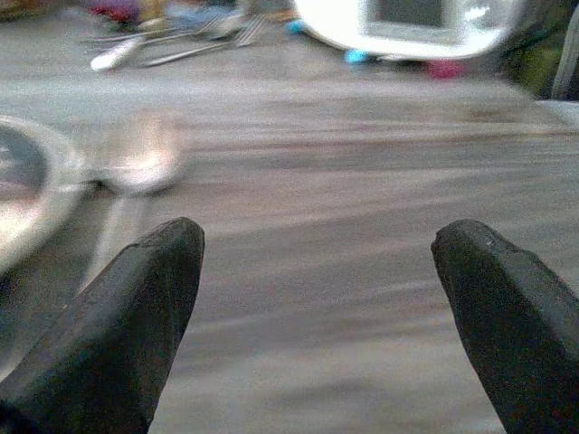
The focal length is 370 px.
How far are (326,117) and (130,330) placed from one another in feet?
0.888

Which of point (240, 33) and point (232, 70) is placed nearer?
point (232, 70)

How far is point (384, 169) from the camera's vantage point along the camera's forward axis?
0.248 metres

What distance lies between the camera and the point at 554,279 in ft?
0.226

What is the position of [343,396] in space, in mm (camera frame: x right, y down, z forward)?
(19, 64, 127)

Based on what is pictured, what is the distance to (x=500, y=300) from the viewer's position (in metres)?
0.072

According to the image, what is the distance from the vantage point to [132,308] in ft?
0.206

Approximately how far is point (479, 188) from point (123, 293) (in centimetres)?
23.8

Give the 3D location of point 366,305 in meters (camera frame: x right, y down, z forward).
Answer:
(0.034, 0.040, 0.158)

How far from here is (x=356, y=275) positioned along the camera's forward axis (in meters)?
0.171

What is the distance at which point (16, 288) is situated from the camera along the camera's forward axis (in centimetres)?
14.6

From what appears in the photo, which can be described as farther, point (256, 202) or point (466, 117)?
point (466, 117)

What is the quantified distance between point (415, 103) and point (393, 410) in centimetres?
29.8

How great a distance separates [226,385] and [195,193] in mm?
113

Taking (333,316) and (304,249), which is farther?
(304,249)

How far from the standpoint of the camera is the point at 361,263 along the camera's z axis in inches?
6.98

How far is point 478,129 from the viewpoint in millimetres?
317

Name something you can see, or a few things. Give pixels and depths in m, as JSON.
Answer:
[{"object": "spoon", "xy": [139, 158], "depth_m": 0.219}]
